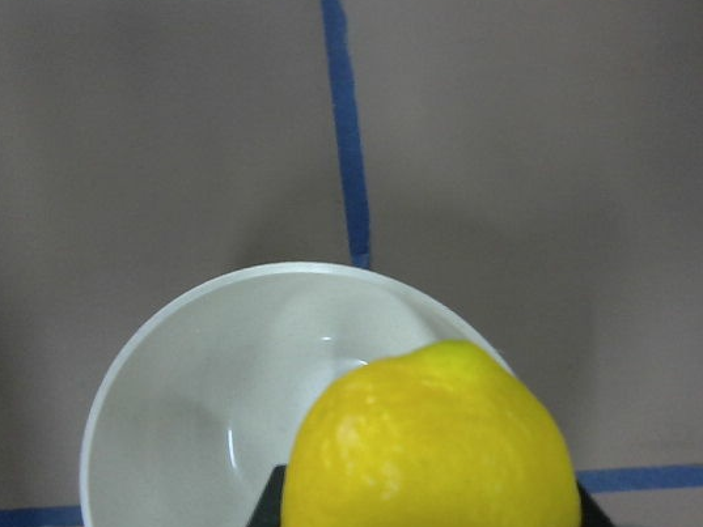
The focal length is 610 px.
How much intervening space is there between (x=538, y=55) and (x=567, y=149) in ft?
0.126

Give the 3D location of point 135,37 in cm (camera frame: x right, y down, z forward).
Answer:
(-9.1, -9.5, 26.0)

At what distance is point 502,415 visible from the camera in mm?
130

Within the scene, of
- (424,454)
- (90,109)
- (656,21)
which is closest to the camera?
(424,454)

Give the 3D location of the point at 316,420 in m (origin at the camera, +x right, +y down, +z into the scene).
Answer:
(-0.008, 0.036, 0.139)

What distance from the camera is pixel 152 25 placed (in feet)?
0.849

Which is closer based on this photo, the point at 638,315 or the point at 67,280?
the point at 638,315

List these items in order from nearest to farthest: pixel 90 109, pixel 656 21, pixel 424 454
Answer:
pixel 424 454
pixel 656 21
pixel 90 109

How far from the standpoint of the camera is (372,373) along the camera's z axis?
0.466 feet

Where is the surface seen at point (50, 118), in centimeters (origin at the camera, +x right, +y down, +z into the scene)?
(-13.0, -6.3, 26.9)

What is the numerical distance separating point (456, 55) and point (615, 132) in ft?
0.228

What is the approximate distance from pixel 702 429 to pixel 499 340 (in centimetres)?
8.8

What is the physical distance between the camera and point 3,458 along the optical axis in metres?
0.285

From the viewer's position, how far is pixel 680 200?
0.233 meters

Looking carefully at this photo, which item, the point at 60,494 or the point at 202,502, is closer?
the point at 202,502

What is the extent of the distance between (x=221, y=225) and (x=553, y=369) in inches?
5.91

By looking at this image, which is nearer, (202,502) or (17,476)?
(202,502)

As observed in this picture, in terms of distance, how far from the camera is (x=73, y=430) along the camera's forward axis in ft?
0.913

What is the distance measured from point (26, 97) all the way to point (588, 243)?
0.245 meters

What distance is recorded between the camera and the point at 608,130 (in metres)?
0.235

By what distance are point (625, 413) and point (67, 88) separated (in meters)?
0.271

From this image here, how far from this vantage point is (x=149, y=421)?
8.74 inches

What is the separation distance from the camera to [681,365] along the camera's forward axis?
0.238 m
